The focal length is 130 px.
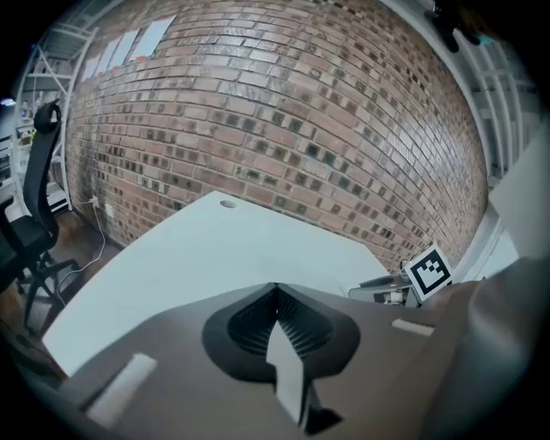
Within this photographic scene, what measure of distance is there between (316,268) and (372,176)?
1.663 ft

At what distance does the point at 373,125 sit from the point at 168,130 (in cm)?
88.7

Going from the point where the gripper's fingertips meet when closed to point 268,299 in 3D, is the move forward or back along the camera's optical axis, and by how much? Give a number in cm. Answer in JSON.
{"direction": "back", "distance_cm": 2.0}

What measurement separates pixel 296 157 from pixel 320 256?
14.58 inches

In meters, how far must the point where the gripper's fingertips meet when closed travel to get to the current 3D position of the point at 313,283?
0.184

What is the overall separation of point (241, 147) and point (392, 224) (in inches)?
34.72

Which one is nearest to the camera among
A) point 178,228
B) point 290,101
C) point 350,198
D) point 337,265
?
point 178,228

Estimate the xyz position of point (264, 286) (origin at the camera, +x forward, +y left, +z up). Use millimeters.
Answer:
(100, 8, -56)

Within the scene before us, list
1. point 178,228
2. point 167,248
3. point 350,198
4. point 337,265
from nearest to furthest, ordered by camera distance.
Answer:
point 167,248 → point 178,228 → point 337,265 → point 350,198

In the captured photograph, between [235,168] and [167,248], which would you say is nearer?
[167,248]

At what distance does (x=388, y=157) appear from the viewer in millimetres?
453

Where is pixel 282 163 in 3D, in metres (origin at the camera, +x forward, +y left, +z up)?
(0.481, -0.033, 0.216)

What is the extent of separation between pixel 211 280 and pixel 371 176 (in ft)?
2.271

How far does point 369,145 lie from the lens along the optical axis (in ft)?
1.437

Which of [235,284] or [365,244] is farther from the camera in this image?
[365,244]

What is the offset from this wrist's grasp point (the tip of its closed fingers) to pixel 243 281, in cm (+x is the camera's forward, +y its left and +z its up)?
(9.1, 5.9, -5.2)

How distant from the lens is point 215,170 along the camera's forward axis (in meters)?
0.487

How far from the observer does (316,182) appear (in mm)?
512

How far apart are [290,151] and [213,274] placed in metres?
0.472

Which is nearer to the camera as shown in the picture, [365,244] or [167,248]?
[167,248]

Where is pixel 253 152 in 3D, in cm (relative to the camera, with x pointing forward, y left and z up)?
(46.2, 7.7, 25.6)

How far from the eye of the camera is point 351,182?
50.8 cm

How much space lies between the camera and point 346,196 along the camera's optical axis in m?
0.535

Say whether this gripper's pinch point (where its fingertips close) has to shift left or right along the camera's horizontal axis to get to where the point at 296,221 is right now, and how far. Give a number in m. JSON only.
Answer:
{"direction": "right", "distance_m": 0.086}

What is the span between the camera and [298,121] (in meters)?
0.414

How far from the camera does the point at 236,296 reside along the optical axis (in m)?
0.081

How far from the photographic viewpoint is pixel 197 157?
1.513ft
